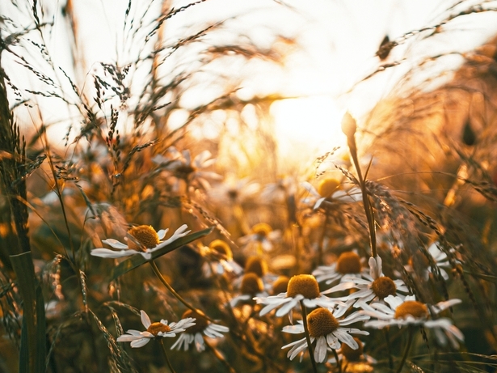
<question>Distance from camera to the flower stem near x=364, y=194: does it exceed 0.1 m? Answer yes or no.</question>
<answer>Yes.</answer>
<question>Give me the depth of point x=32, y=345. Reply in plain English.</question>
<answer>Point x=32, y=345 has a depth from the camera of 0.168 m.</answer>
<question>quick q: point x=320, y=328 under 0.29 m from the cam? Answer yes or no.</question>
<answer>Yes.</answer>
